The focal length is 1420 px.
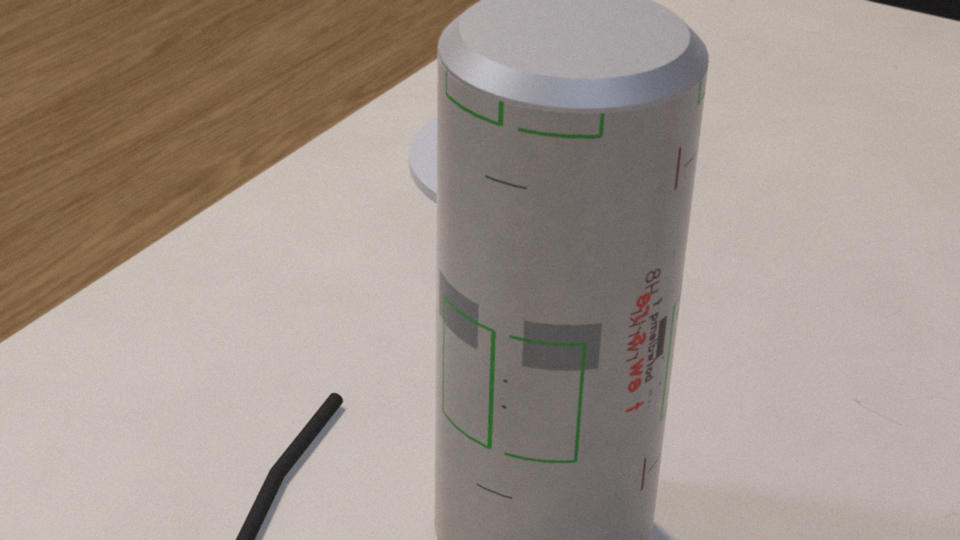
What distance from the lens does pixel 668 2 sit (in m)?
0.637

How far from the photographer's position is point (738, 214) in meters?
0.482

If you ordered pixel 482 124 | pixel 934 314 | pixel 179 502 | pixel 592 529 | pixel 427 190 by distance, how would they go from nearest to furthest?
pixel 482 124, pixel 592 529, pixel 179 502, pixel 934 314, pixel 427 190

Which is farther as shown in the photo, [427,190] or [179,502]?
[427,190]

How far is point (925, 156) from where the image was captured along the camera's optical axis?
520 mm

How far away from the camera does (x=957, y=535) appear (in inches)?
13.90

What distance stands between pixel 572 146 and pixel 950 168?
0.295 m

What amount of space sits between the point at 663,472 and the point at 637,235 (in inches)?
4.47

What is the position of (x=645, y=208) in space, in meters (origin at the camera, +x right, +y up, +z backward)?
(0.032, 0.012, -0.273)

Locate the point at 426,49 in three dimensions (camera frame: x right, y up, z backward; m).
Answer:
(-0.084, 0.348, -2.241)

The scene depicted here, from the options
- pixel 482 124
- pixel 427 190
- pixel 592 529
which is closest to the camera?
pixel 482 124

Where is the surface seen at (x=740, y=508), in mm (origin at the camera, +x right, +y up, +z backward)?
(66, -60, -360)

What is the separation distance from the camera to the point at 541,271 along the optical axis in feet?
0.907

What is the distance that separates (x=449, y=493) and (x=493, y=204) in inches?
3.24

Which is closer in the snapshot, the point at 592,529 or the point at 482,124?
the point at 482,124

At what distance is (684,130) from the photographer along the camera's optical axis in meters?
0.271

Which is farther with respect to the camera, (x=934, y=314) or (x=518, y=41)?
(x=934, y=314)

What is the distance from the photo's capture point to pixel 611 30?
27.6cm

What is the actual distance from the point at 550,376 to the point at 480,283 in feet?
0.080

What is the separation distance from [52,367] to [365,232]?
0.113 m

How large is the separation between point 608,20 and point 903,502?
0.159 metres

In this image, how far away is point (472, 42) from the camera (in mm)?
270

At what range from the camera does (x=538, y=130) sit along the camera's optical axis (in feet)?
0.854
